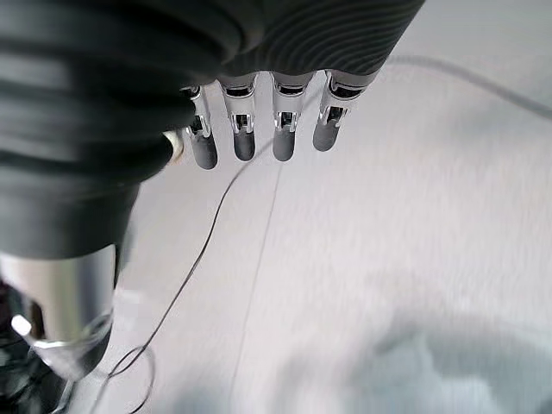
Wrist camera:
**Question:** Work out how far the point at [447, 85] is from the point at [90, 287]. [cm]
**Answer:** 61.1 cm or so.

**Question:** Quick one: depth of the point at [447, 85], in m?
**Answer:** About 0.483 m.

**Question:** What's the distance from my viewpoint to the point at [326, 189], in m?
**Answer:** It's about 0.541 m away.

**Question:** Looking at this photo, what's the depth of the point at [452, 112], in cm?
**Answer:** It's about 46.2 cm away.

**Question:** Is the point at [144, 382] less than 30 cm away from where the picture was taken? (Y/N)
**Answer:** N

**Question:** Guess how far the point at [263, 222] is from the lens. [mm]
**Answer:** Roughly 596 mm.

